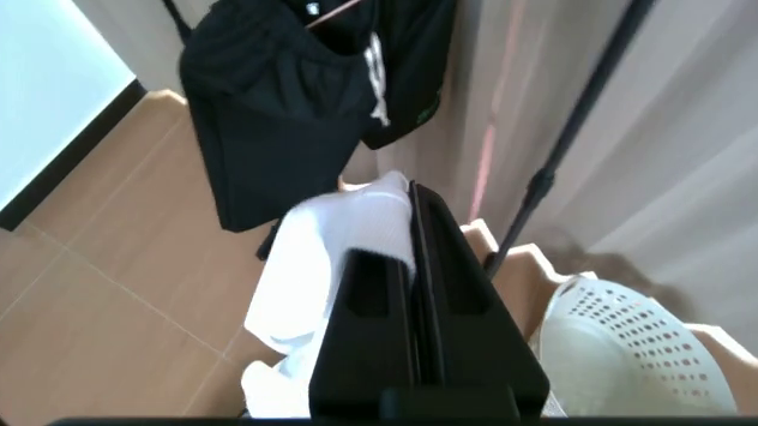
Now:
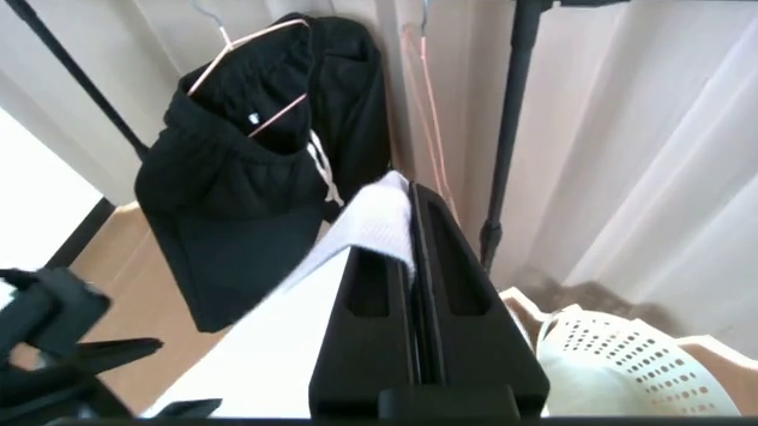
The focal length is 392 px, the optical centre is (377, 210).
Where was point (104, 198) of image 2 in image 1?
[137, 80]
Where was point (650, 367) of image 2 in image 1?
[653, 346]
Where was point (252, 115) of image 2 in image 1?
[311, 4]
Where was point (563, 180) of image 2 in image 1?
[622, 143]
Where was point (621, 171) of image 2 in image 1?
[696, 142]
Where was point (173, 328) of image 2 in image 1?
[192, 221]
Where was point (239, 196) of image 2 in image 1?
[286, 92]
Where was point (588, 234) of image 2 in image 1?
[632, 205]
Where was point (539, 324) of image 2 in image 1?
[552, 285]
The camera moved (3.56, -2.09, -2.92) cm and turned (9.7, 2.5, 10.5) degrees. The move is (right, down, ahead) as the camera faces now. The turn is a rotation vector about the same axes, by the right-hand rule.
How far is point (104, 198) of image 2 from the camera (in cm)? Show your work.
In image 1: (137, 80)
Lens distortion: small
Without the rotation = (137, 80) rotated by (-9.7, -2.5, -10.5) degrees = (107, 194)
Shift in y = 194 − 198 = -4 px, too small to triangulate
Depth by eye ≈ 177.7 cm
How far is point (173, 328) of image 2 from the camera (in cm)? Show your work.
In image 1: (192, 221)
Lens distortion: small
Without the rotation = (192, 221) rotated by (-9.7, -2.5, -10.5) degrees = (177, 326)
Shift in x = 177 − 173 = 4 px, too small to triangulate
Depth by eye ≈ 145.2 cm
